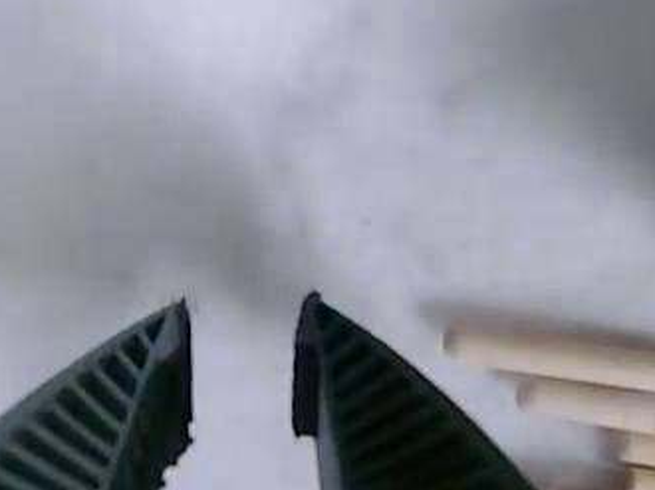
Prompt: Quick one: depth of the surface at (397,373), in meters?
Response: Maybe 0.11 m.

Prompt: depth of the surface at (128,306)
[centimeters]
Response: 14 cm from the camera.

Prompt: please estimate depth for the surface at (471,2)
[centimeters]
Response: About 13 cm from the camera.

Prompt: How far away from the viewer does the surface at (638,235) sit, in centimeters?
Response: I'd say 14 cm.

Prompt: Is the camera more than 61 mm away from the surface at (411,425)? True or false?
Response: true

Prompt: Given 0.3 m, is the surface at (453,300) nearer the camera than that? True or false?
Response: true

